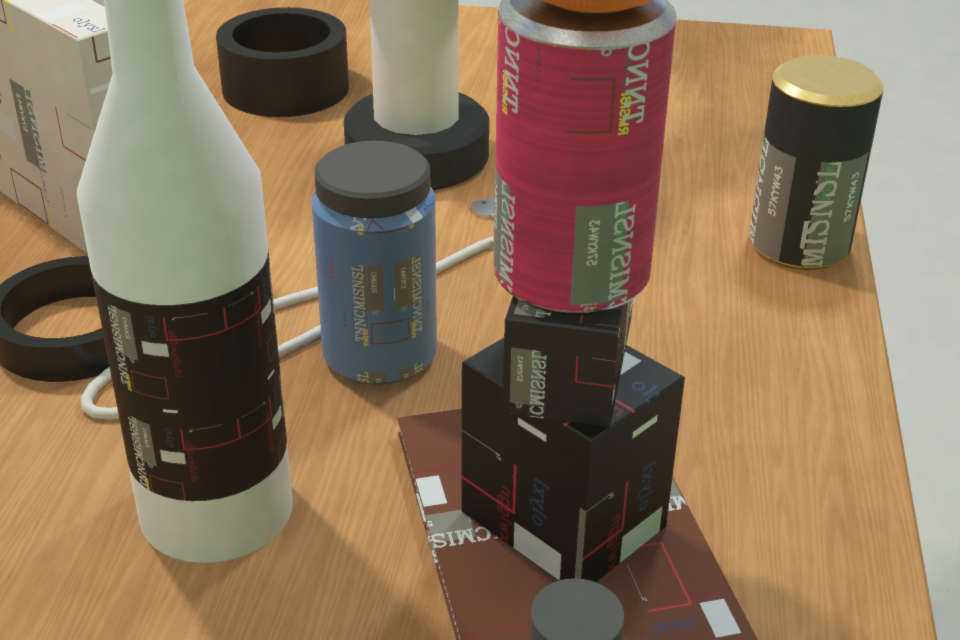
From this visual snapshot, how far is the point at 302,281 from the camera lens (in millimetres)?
832

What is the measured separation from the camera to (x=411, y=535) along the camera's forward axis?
65.0 cm

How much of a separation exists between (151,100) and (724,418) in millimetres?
364

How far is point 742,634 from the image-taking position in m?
0.586

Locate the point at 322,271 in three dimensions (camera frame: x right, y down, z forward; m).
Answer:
(-0.085, -0.026, 0.714)

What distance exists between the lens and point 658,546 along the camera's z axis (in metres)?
0.630

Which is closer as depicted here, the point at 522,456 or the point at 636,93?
the point at 636,93

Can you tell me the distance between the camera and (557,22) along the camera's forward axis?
47.2 centimetres

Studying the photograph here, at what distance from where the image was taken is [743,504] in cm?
67.0

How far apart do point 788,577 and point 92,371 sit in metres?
0.396

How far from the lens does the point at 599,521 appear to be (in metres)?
0.586

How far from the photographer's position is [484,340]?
0.783 metres

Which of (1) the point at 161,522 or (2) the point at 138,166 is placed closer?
(2) the point at 138,166

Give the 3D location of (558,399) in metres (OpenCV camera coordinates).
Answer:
(0.033, 0.033, 0.553)

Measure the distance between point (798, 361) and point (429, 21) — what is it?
32.8 centimetres

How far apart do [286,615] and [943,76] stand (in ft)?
8.274

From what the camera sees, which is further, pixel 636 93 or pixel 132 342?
pixel 132 342
